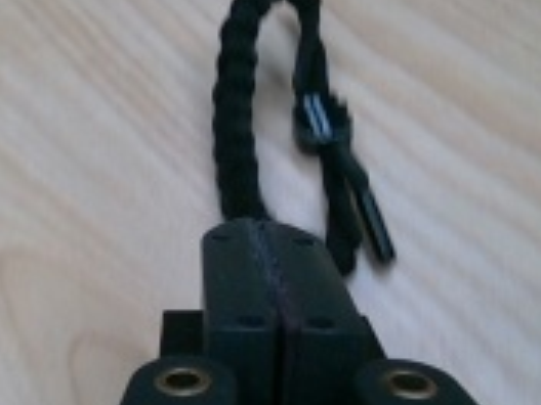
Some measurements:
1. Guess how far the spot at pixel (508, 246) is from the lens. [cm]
15.6
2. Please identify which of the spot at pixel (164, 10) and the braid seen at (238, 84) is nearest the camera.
braid seen at (238, 84)
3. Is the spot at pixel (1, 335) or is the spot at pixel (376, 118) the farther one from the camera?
spot at pixel (376, 118)
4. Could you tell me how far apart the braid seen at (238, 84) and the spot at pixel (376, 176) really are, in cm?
4.1
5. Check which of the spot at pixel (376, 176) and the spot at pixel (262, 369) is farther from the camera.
spot at pixel (376, 176)
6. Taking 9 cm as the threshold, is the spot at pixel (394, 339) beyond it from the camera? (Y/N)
Y.
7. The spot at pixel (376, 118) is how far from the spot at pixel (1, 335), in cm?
10.6
